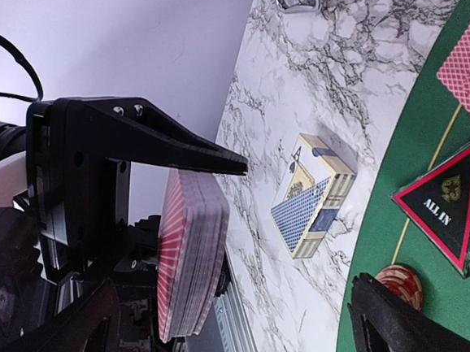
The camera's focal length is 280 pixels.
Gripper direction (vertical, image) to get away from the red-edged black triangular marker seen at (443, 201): down.
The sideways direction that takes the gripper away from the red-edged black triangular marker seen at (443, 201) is left.
